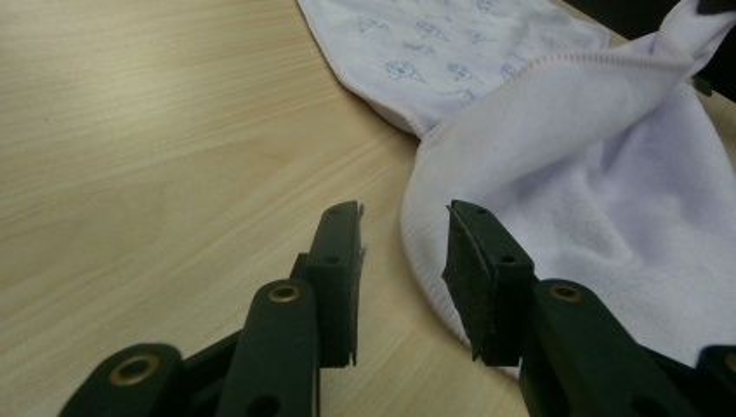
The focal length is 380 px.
0.07m — is the spot at pixel (99, 343) closer than that to the camera? No
0.2m — is the spot at pixel (110, 238) closer than that to the camera? Yes
0.07m — is the spot at pixel (490, 372) closer than that to the camera? No
0.1m — is the spot at pixel (252, 322) closer than that to the camera? Yes
